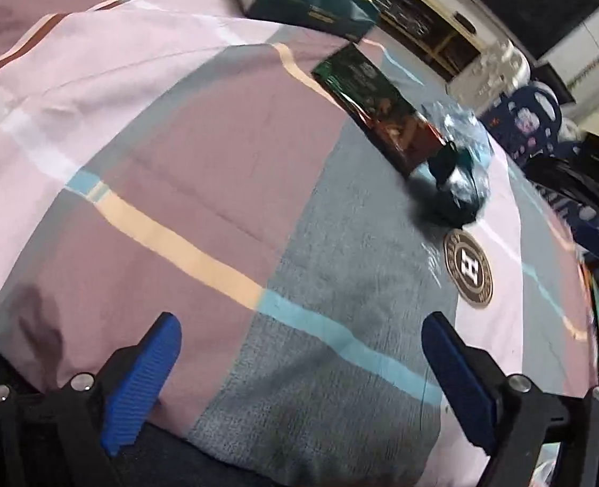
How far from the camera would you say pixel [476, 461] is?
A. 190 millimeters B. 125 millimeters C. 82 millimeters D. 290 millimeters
A
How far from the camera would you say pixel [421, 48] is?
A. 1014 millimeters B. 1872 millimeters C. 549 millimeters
B
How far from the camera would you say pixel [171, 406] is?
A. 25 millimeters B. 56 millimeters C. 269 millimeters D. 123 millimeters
D
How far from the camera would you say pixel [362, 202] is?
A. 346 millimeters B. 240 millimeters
B
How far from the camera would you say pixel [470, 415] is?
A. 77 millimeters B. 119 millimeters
A
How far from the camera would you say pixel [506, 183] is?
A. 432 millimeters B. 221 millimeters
A
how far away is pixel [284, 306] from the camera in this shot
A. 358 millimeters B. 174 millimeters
B
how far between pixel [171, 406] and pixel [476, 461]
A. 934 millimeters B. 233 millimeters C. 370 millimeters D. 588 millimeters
B
